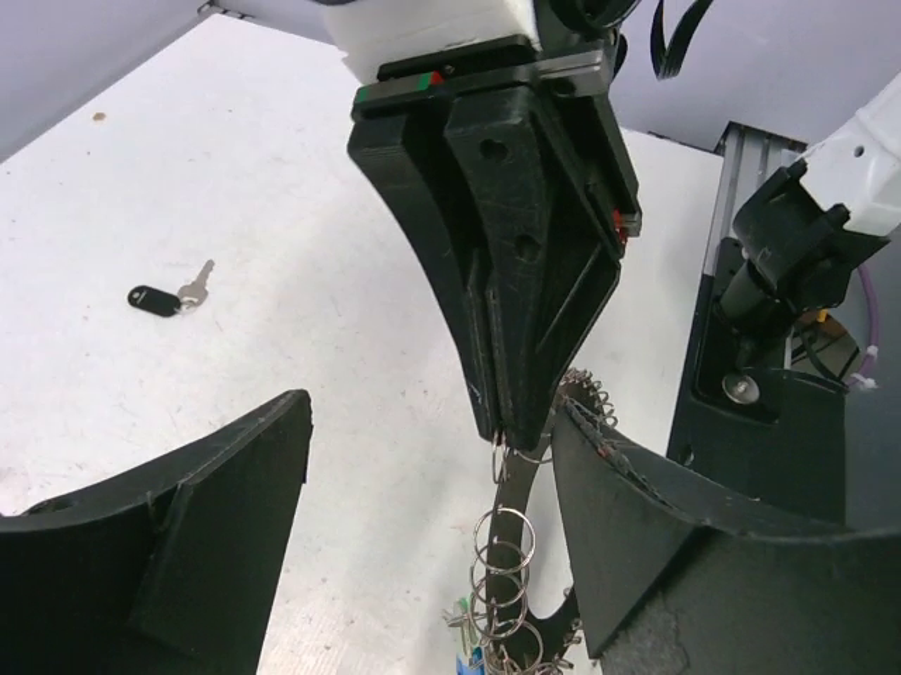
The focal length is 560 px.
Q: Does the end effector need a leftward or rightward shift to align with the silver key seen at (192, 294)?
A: left
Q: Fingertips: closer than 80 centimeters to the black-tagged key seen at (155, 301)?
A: yep
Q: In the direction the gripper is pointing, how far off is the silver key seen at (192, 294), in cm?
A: about 25.6 centimeters
